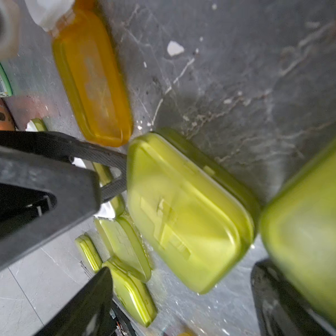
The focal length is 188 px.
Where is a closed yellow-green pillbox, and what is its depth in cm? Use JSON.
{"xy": [189, 209], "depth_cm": 8.3}
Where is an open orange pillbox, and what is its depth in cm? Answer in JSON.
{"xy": [93, 80], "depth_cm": 13.2}
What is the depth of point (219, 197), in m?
0.075
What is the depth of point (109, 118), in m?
0.137
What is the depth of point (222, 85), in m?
0.075
